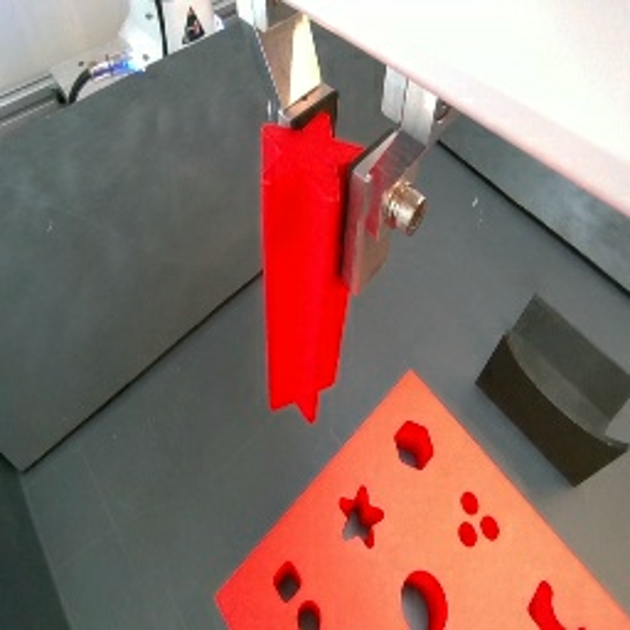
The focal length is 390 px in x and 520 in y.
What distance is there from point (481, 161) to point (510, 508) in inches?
15.67

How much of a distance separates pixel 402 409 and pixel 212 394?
7.69 inches

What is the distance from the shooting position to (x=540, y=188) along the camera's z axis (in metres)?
0.52

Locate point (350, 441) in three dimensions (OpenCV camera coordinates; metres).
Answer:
(0.038, 0.082, 0.340)

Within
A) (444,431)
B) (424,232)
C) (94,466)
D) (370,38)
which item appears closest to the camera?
(370,38)

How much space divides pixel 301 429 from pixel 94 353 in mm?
217

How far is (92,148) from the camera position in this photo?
37.3cm

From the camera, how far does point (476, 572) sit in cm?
29.6

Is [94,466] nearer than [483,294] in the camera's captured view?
Yes

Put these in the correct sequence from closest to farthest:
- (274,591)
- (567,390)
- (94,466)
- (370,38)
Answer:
1. (370,38)
2. (274,591)
3. (94,466)
4. (567,390)

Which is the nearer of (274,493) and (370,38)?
(370,38)

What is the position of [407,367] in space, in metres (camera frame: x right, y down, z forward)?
(0.111, 0.042, 0.431)

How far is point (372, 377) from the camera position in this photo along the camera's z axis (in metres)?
0.42

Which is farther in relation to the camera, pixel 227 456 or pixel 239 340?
pixel 239 340

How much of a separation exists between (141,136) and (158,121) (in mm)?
22

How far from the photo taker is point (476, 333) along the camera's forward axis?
0.45 metres

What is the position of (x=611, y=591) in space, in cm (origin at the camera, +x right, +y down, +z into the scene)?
(26.7, 18.1, 33.7)

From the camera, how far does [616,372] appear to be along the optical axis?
0.39 metres

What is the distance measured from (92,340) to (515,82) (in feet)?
1.34

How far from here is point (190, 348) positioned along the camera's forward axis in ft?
1.43

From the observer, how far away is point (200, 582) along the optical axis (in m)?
0.33

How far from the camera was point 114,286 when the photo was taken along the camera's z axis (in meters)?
0.39
